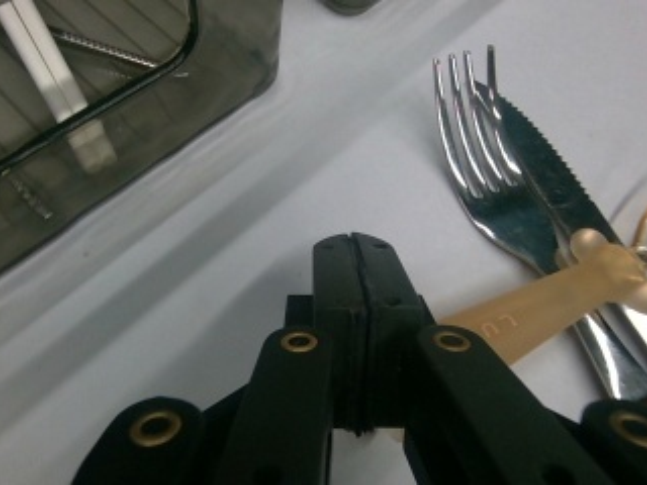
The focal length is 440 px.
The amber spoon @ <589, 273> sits 4 inches from the camera.
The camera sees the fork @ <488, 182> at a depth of 5 inches.
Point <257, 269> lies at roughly 5 inches from the camera.
